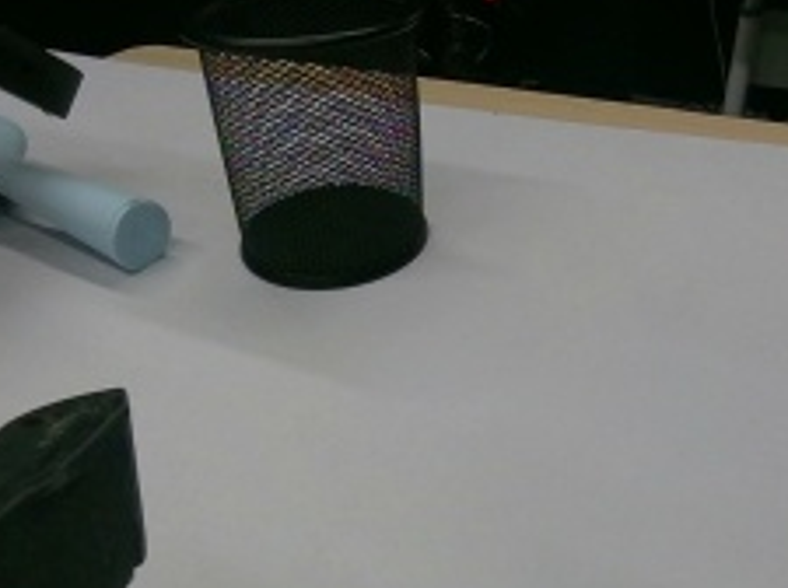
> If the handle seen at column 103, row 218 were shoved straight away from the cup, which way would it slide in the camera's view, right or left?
left
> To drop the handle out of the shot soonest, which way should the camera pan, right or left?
right
